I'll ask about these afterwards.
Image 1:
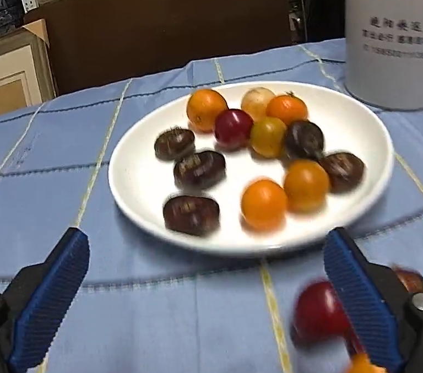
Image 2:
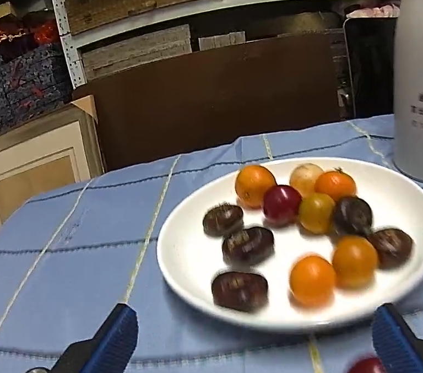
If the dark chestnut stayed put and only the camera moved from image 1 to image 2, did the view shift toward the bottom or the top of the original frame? the top
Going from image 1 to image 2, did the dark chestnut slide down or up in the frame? down
